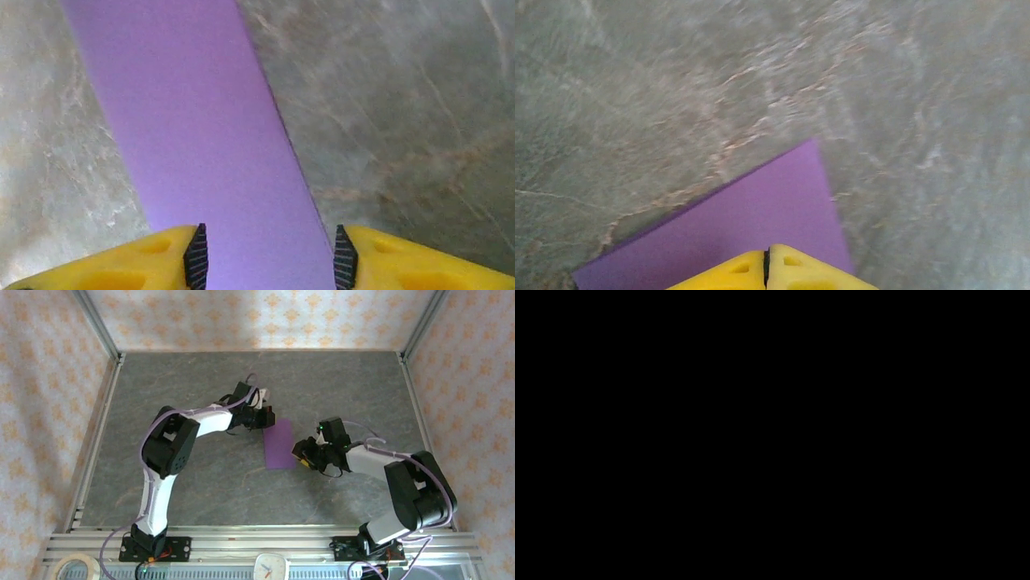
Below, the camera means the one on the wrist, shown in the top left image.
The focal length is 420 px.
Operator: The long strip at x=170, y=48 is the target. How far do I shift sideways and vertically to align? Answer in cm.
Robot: 3.2 cm to the left; 2.5 cm up
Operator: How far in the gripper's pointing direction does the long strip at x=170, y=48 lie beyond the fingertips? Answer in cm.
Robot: ~5.7 cm
